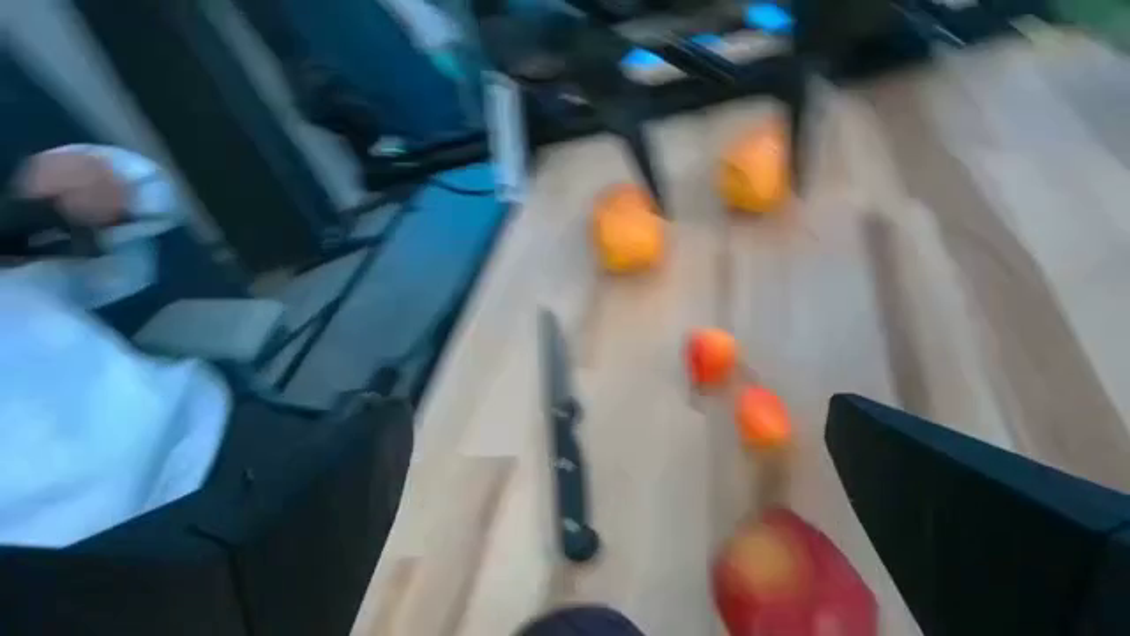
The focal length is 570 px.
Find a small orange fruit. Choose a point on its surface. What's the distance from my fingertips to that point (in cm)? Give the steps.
Where the fingertips would meet: pixel (632, 416), depth: about 10.9 cm
Small orange fruit: pixel (625, 219), depth: about 43.2 cm
Forward = object depth - fingertip depth = 43.2 - 10.9 = 32.3 cm
Right of the fingertips: about 2.7 cm
Down from the fingertips: about -9.3 cm
Total distance = sqrt(forward^2 + right^2 + down^2) = sqrt(32.3^2 + 2.7^2 + (-9.3)^2) = 33.7 cm
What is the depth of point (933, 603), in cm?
8.1
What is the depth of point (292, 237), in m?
2.62
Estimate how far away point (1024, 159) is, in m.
0.40
